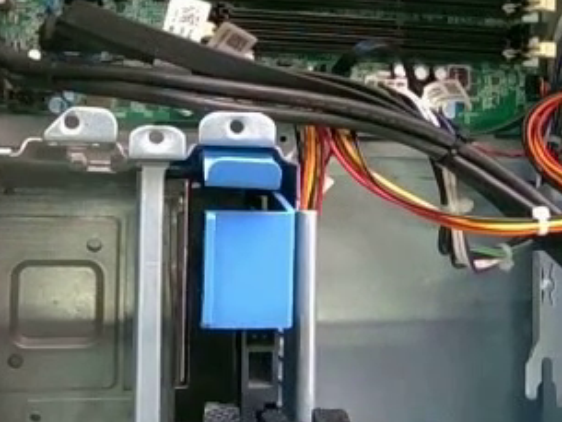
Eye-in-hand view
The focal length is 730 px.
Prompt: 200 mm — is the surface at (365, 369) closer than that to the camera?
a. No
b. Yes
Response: a

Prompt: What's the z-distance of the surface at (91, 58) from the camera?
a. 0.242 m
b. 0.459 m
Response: a

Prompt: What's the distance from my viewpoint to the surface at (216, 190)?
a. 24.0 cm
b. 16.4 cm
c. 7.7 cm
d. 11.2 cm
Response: b

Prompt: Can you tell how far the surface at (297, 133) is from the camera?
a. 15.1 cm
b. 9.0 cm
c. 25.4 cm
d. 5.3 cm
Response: c

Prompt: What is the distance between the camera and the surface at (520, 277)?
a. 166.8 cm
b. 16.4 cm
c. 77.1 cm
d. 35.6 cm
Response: d

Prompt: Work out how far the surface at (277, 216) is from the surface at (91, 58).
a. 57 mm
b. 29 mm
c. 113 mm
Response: c

